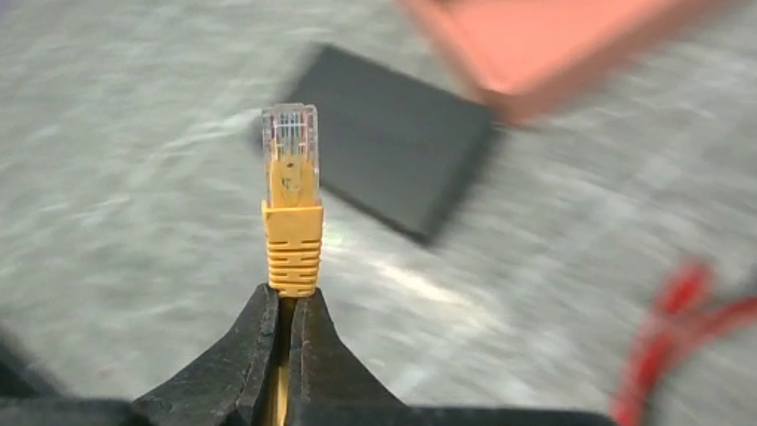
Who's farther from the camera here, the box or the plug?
The box
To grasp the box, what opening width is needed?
10.2 cm
